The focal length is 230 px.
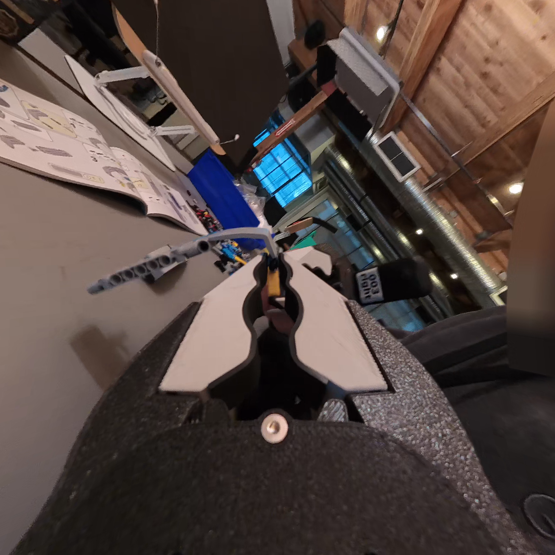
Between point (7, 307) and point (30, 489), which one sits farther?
point (7, 307)

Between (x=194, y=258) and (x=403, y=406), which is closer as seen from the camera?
(x=403, y=406)

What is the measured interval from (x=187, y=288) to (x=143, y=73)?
1.413 feet

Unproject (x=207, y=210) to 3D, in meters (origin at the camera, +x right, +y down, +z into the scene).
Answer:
(-0.190, -0.181, 0.628)

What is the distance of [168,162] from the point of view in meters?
0.612

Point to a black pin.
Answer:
[271,264]

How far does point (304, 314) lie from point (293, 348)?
0.056 feet

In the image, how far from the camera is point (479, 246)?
3.574 m

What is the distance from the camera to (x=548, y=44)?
1912 mm

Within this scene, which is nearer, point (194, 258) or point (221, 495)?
point (221, 495)

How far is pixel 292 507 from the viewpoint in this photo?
0.134 feet

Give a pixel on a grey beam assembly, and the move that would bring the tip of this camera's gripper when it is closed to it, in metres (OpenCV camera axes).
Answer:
(141, 270), offset (-0.079, 0.010, -0.017)

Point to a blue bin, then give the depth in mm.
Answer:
(222, 195), 683 mm

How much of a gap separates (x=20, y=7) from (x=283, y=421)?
0.510m

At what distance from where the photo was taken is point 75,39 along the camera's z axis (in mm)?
2370

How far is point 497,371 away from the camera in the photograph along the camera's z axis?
235 millimetres

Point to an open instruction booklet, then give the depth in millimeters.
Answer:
(75,144), 257 millimeters

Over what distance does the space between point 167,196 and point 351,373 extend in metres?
0.464

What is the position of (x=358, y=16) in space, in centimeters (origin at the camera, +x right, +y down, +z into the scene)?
(111.7, -358.3, 319.8)

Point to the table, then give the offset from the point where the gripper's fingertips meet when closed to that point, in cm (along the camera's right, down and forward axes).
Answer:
(60, 300), offset (-14.3, 3.0, 0.1)

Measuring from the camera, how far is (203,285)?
1.135 feet

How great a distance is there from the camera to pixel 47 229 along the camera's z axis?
0.586 feet
